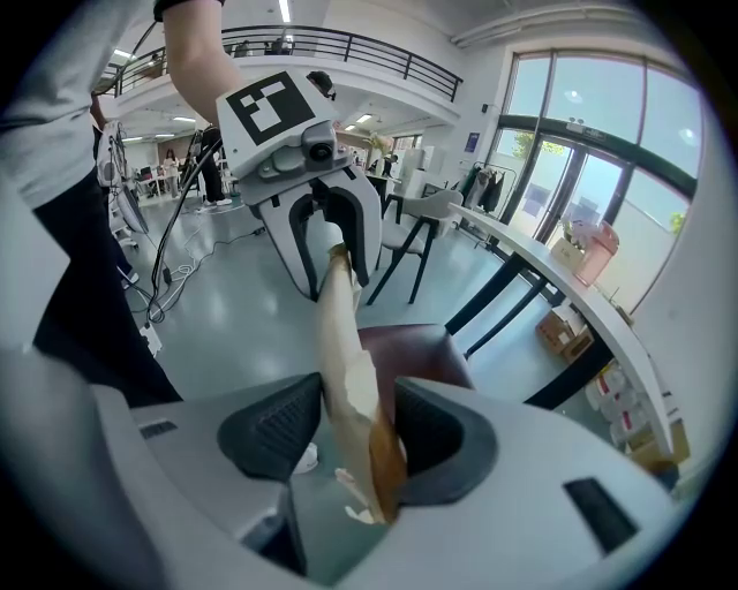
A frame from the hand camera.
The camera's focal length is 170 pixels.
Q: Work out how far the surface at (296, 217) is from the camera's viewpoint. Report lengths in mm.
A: roughly 146 millimetres
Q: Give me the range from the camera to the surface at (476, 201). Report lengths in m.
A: roughly 2.919 metres
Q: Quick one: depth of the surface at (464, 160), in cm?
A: roughly 305.7 centimetres
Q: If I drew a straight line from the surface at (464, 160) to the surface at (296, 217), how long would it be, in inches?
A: roughly 190.0 inches
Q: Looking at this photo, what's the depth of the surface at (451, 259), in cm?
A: roughly 216.0 centimetres
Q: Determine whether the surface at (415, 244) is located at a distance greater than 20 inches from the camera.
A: yes
